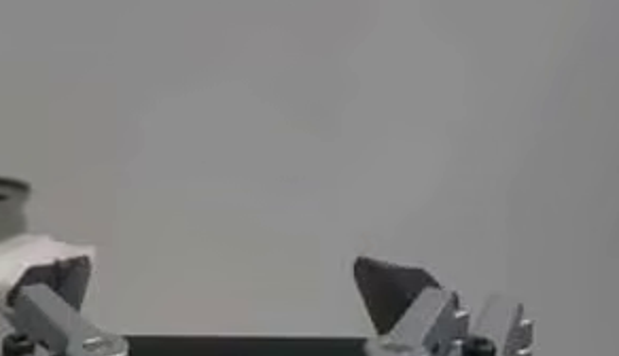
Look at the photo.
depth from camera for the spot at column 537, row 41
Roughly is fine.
About 0.61 m.
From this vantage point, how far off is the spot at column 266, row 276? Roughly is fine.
About 0.64 m.
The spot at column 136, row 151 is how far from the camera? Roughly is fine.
About 0.64 m.
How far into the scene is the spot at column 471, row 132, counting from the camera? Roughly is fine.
About 0.62 m.
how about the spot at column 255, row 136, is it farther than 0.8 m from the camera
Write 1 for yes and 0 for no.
0
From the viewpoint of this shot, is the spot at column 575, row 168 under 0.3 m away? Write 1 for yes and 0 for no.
0
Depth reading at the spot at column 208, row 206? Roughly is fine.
About 0.64 m.
